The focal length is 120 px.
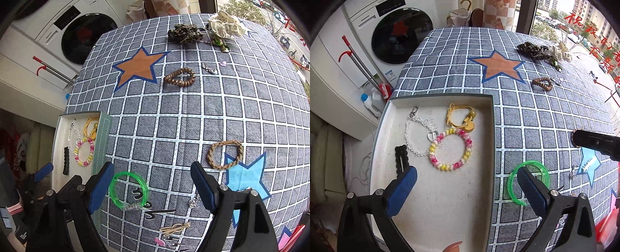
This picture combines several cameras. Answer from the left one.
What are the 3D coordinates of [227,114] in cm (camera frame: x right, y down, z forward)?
(12.8, -3.0, 17.3)

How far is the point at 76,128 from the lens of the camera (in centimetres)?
28.6

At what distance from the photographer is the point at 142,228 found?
0.174 metres

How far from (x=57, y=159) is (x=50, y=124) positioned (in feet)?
2.986

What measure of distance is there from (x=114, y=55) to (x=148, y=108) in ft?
0.796

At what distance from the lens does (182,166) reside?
0.594ft

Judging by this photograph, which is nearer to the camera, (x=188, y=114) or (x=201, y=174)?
(x=201, y=174)

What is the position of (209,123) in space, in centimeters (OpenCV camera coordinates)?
(9.6, -1.5, 18.2)

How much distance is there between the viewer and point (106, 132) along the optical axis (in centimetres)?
23.3

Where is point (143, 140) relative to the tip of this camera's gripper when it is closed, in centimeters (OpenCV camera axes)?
(-1.6, -2.1, 8.5)

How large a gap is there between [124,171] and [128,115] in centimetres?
11.1

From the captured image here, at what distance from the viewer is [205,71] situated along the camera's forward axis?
0.202 metres

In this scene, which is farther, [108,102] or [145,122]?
[108,102]

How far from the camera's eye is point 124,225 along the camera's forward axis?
7.31 inches

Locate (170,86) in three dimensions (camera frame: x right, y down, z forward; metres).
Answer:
(0.036, -0.091, 0.221)

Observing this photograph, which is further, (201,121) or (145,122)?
(145,122)

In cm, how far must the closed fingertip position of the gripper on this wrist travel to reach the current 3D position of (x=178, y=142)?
7.8

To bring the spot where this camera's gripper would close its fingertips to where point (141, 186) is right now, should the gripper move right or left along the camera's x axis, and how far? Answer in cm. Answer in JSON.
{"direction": "left", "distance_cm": 2.0}

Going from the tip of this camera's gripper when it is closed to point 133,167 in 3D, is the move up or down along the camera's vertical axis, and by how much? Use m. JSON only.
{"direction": "down", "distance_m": 0.028}

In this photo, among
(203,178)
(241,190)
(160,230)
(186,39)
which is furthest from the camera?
(186,39)

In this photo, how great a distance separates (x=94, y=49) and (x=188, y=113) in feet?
1.561

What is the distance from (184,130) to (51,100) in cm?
110.1

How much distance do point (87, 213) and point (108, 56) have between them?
0.420 meters

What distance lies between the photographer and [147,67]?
0.252 m

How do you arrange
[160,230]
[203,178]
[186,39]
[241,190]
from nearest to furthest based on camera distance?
[203,178] → [241,190] → [160,230] → [186,39]

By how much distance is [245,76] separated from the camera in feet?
0.549

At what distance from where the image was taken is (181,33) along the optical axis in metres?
0.206
